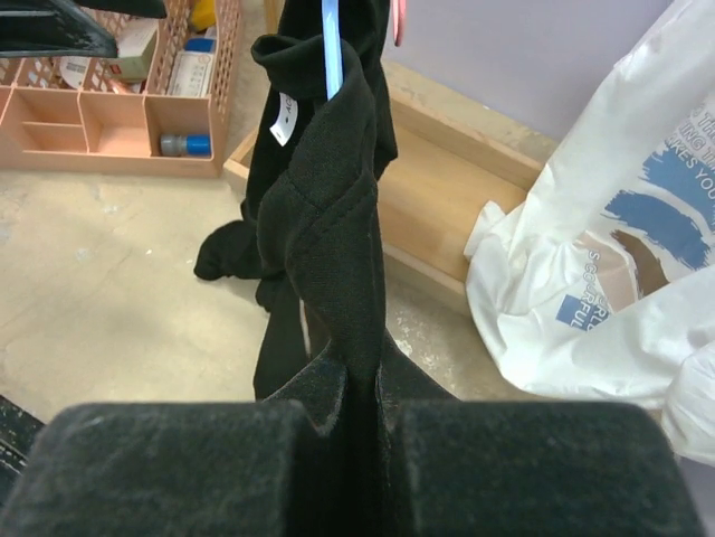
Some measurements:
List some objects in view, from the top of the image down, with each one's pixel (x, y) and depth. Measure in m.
1. small white box: [191, 72]; 0.634 m
2. wooden tray: [432, 196]; 0.632 m
3. white plastic bag: [601, 284]; 0.519 m

